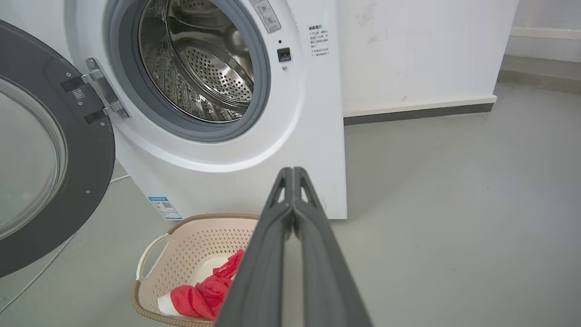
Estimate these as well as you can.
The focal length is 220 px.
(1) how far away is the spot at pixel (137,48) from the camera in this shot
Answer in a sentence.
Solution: It's roughly 503 millimetres from the lens.
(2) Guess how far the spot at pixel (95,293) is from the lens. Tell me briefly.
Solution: 642 millimetres from the camera.
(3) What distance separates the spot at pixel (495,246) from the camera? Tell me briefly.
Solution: About 536 millimetres from the camera.
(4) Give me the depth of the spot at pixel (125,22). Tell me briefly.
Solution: Estimated at 431 millimetres.
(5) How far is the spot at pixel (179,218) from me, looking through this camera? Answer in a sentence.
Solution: The camera is 759 millimetres from the spot at pixel (179,218).
